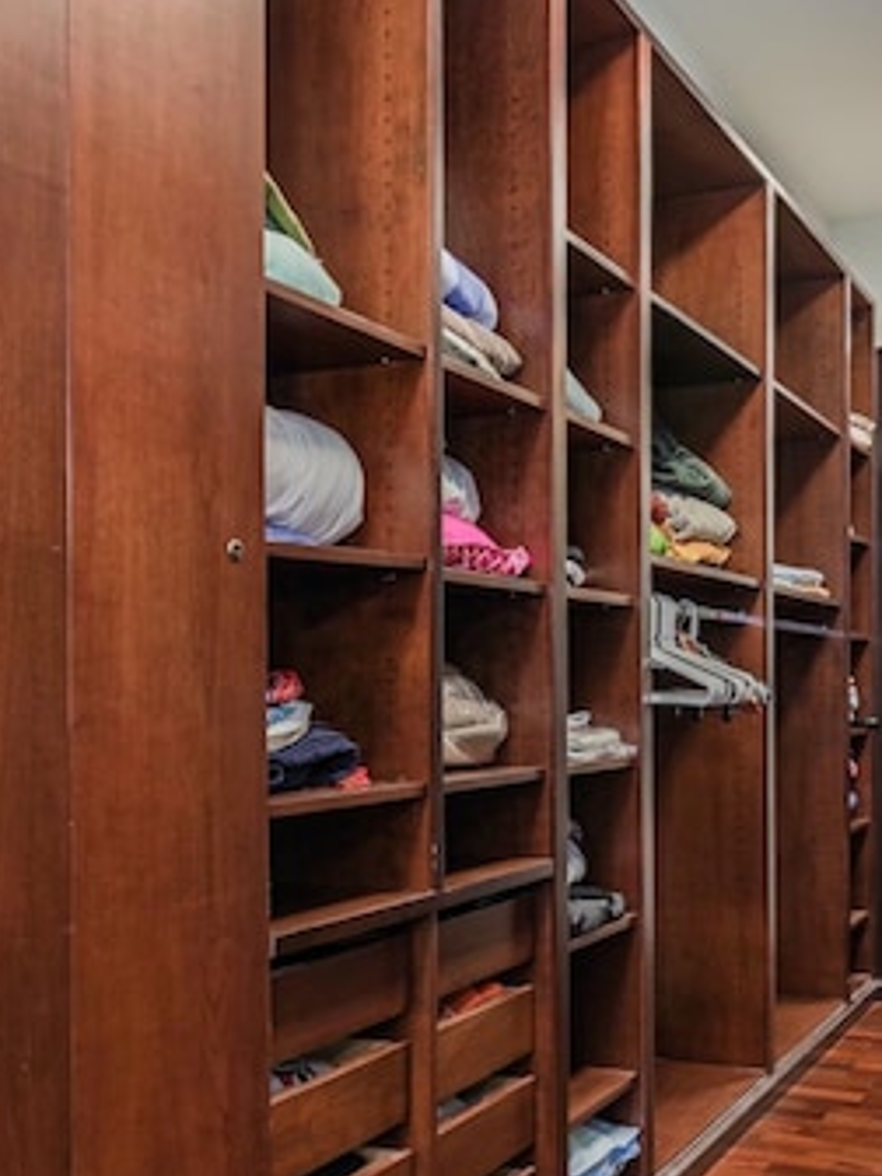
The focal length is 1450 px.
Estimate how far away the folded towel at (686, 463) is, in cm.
353.1
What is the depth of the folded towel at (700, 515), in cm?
348.2
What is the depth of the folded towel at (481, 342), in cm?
235.5
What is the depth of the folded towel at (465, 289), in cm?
234.6
